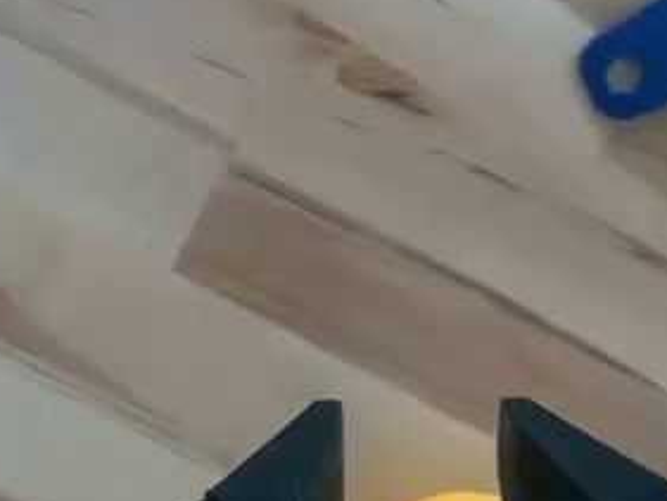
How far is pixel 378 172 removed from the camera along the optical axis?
9.59 inches

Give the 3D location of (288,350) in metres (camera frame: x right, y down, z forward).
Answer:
(-0.014, 0.032, 0.246)

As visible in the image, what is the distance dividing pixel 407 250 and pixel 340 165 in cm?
3.4

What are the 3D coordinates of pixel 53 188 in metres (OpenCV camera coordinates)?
(-0.083, -0.018, 0.234)

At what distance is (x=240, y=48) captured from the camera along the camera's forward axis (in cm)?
23.6

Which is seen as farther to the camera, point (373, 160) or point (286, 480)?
point (373, 160)

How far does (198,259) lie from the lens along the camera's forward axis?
240 millimetres

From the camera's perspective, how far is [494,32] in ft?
0.80

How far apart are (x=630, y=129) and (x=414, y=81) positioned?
0.07m

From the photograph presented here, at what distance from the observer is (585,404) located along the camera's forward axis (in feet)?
0.85

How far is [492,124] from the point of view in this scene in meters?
0.25

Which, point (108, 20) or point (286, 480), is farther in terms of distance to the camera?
point (108, 20)

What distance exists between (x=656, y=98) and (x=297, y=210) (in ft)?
0.39

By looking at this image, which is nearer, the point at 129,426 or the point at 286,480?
the point at 286,480

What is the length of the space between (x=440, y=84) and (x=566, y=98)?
0.136 ft

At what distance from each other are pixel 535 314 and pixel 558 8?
0.321ft

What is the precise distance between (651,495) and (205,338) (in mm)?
184

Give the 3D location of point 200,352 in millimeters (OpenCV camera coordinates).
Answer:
(-42, 32, 243)

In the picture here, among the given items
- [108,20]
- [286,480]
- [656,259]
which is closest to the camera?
[286,480]

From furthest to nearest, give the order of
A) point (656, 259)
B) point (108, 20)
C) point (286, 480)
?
point (656, 259) > point (108, 20) > point (286, 480)

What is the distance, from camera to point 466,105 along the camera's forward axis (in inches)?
9.63

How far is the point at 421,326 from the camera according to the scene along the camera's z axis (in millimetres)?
250

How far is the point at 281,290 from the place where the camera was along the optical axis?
0.24 meters
